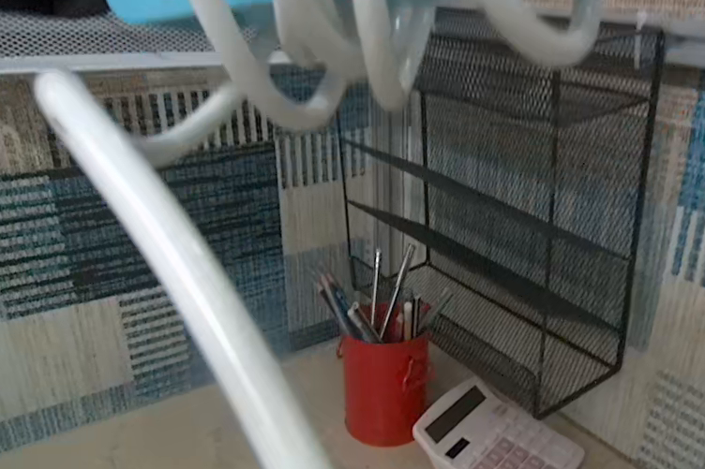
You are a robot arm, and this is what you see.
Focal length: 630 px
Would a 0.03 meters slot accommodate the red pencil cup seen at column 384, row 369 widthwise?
No
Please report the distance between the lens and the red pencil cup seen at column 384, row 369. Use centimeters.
62.7
